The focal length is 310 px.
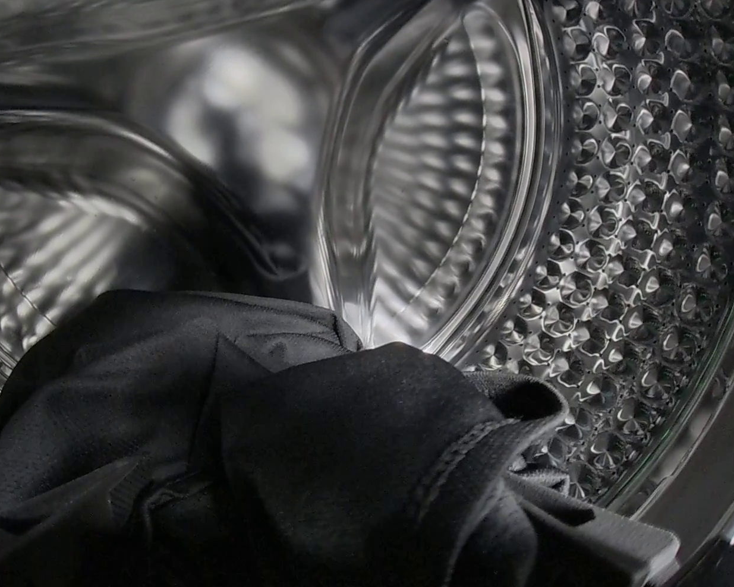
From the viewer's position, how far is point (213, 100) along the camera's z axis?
4.87 inches

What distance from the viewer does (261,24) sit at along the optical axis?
4.49 inches

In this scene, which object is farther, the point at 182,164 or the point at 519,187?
the point at 519,187

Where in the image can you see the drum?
(644, 203)

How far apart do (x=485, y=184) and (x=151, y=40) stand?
0.261 m

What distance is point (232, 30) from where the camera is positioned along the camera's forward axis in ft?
0.364

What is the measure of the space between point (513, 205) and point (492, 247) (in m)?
0.042

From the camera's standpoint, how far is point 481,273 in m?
0.288

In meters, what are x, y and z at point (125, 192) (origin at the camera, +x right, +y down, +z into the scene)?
(-0.128, -0.058, 0.130)

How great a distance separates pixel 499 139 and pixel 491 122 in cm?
1.7

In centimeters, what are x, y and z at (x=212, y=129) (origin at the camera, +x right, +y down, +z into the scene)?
(-7.2, -8.3, 12.9)

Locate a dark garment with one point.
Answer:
(290, 465)

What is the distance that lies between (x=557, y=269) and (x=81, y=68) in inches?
13.92

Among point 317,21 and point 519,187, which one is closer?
point 317,21

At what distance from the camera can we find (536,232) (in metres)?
0.270

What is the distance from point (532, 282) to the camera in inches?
10.72

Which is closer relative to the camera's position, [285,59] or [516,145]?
[285,59]

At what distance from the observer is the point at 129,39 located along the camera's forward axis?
0.305 feet

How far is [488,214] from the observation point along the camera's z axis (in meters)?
0.275
